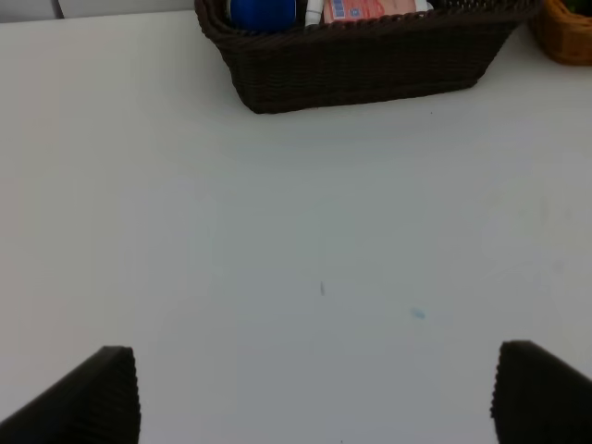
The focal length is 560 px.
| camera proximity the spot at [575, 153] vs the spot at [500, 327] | The spot at [500, 327] |
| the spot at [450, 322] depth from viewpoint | 384 millimeters |
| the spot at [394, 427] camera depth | 339 millimeters |
